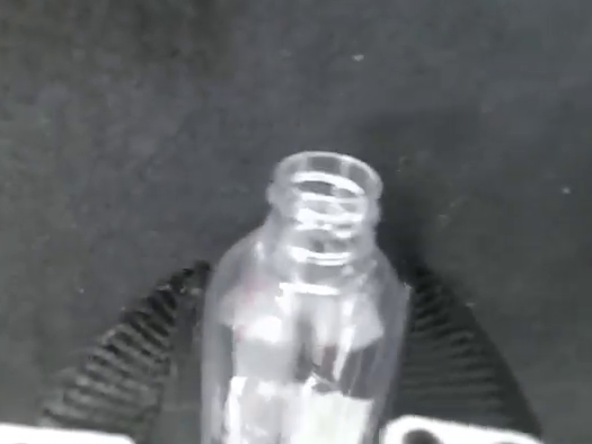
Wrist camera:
Based on this photo, what's the distance between point column 214, row 21 and point column 591, row 213, in centimetres? Tell me briefly.
The distance is about 8.5 centimeters.
What is the distance between the camera and point column 214, row 21, in centimetres? Tell me briefly.
Around 9.7 centimeters.
Quick one: depth of point column 545, row 63, in centimetres? Tell me briefly.
The camera is 9.5 centimeters from point column 545, row 63.
Less than 5 centimeters from the camera: is that where point column 591, row 213 is?
no
Report the depth difference of point column 157, row 272 with respect to point column 161, row 17. [centimetres] Tell me briefly.
By about 3.5 centimeters.
At what distance from the camera does point column 84, row 8 appear, in centimetres? Tell me briefly.
Looks like 9.9 centimeters.
how far away is point column 157, row 272 from point column 161, row 17
[centimetres] Tell me briefly.
Close to 6.4 centimeters.
